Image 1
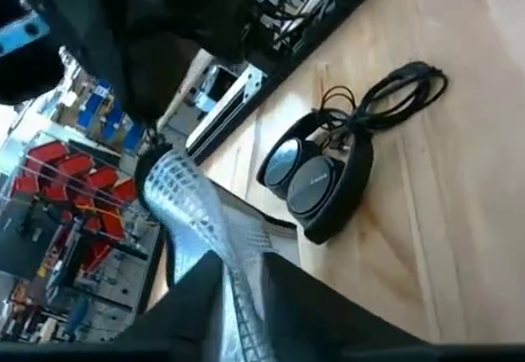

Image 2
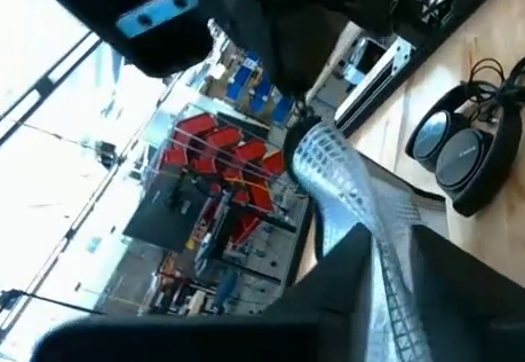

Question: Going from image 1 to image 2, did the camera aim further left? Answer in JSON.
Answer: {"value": "yes"}

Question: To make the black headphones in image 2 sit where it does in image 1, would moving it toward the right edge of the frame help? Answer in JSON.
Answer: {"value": "no"}

